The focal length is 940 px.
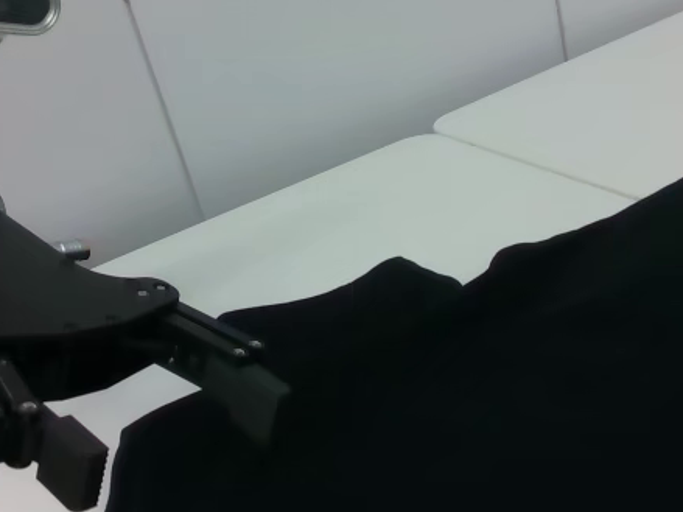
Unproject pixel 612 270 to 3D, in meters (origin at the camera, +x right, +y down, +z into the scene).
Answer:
(0.152, 0.008, 0.538)

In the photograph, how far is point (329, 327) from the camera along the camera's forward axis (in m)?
0.564

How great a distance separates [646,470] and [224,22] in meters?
0.536

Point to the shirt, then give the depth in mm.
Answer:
(551,411), 438 mm

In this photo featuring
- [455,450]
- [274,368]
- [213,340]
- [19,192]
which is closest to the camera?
[213,340]

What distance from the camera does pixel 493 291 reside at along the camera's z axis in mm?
551

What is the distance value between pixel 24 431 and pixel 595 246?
382 mm

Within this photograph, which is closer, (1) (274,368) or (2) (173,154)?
(1) (274,368)

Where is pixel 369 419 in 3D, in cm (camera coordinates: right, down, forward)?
(1.4, 8.0, 46.8)

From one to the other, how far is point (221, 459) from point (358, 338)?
11.4 cm

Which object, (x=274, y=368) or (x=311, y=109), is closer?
(x=274, y=368)

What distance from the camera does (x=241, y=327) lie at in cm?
59.3

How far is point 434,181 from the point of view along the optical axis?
0.735 meters

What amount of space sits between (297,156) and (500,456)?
1.596 feet

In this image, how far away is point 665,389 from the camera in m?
0.433

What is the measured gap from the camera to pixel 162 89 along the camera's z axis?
788 mm

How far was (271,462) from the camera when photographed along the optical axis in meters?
0.457

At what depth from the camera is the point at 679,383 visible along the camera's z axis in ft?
1.423
